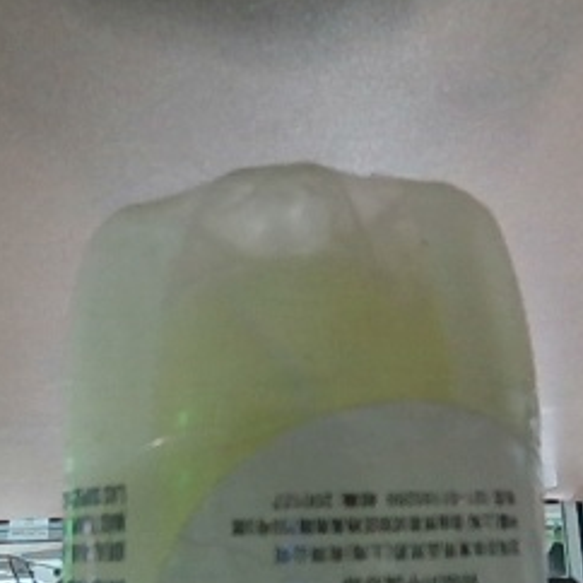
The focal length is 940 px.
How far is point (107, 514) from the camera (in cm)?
11.9
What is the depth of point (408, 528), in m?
0.114
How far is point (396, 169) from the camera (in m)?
0.235
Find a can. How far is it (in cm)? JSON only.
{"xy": [304, 521], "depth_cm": 11.2}
